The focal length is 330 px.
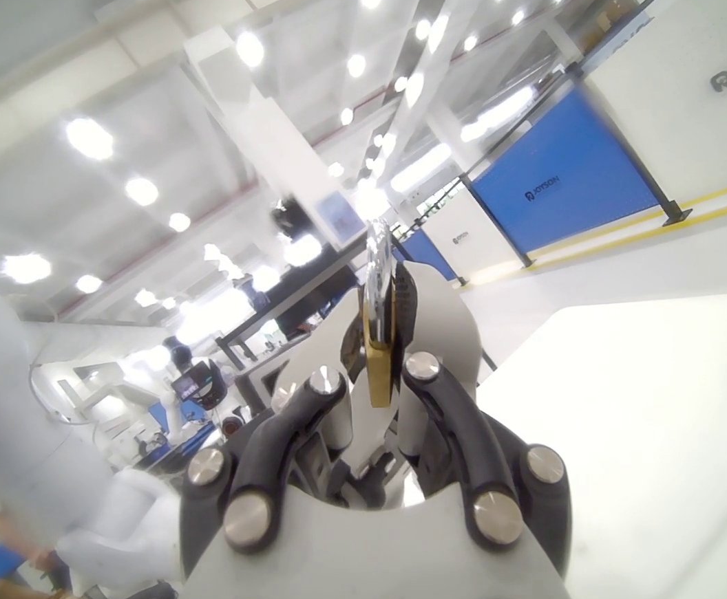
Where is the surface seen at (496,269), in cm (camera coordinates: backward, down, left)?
(-338.0, -31.8, -139.6)

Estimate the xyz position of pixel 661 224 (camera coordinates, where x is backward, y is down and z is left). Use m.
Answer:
(-1.798, -0.454, -1.797)

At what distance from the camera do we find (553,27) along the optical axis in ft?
17.056

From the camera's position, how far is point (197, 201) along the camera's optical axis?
4.972 metres

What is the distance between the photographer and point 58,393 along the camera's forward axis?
4.872 m

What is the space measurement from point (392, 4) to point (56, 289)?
589.0cm

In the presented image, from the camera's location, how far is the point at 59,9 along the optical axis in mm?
2338

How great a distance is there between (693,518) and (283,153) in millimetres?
3267

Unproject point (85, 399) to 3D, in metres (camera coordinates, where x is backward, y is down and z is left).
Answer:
(-5.000, 1.504, 4.167)

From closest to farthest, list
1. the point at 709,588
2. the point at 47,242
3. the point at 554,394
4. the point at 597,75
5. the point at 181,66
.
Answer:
the point at 709,588 < the point at 554,394 < the point at 597,75 < the point at 181,66 < the point at 47,242

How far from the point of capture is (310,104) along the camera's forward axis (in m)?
4.484

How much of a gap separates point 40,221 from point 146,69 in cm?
232.7

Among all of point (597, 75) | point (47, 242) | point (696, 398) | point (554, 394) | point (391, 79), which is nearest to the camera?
point (696, 398)

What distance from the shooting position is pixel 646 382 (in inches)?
14.61

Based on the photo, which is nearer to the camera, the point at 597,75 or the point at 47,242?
the point at 597,75

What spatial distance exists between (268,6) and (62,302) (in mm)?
5071

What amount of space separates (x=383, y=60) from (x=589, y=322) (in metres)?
5.197

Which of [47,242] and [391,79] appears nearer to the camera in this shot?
[47,242]

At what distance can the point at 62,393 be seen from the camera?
16.314ft

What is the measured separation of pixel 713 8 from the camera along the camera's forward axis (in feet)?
3.512

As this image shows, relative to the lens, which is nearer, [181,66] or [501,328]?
[501,328]

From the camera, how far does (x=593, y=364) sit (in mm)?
468

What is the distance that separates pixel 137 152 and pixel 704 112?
4741 mm
